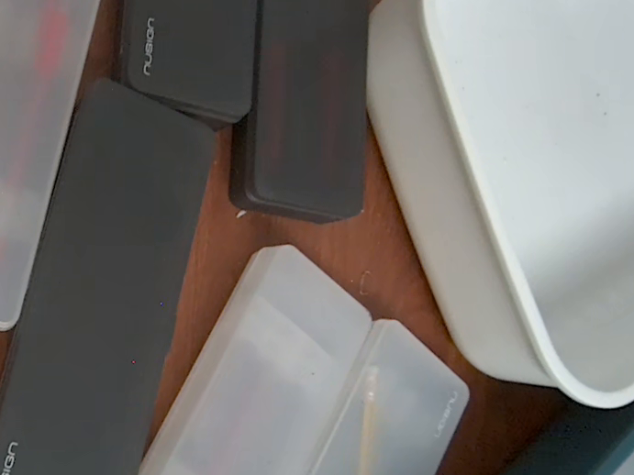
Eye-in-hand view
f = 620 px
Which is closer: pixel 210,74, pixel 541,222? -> Pixel 210,74.
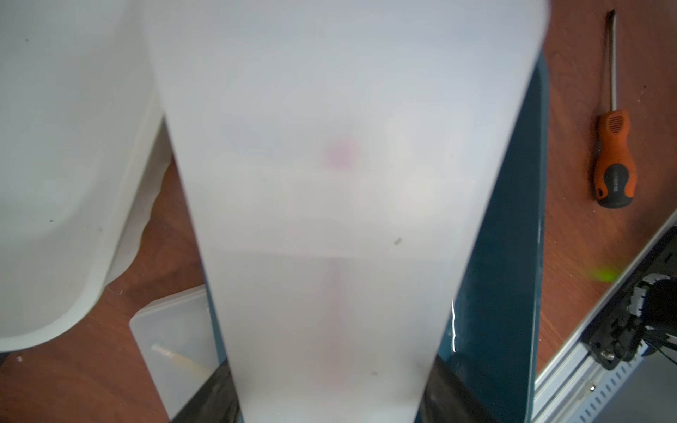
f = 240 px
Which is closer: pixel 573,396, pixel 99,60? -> Pixel 99,60.
